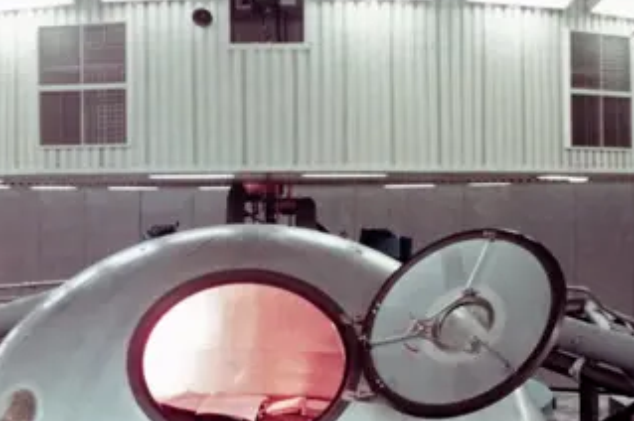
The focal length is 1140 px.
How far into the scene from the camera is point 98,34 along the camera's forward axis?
10765 mm

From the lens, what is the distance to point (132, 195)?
72.8ft

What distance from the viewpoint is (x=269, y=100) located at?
34.3 ft

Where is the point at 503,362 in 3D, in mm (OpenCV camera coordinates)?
(995, 813, 6116)

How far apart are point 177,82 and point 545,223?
13357mm

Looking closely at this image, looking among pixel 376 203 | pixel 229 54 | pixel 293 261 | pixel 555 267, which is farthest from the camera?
pixel 376 203

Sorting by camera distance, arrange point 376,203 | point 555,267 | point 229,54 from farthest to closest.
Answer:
1. point 376,203
2. point 229,54
3. point 555,267

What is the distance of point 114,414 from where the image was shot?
6.45 meters

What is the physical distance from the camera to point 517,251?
613cm

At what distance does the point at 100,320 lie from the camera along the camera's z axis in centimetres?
696

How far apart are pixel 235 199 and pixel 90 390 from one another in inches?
211

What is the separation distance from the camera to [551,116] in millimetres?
11299

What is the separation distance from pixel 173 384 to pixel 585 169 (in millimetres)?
5344

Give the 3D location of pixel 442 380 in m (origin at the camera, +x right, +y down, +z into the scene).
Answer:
(0.68, 0.92, 6.17)

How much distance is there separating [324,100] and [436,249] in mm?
4563

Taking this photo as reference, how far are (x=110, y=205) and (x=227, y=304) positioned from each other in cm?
1436

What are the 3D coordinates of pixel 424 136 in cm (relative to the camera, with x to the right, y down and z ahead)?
(100, -70, 1082)

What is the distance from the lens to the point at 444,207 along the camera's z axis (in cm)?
2220

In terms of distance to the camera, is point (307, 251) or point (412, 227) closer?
point (307, 251)

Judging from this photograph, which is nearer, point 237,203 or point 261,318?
point 261,318

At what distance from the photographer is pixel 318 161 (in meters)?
10.5

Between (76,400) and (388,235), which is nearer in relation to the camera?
(76,400)

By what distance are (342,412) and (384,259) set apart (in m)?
1.63
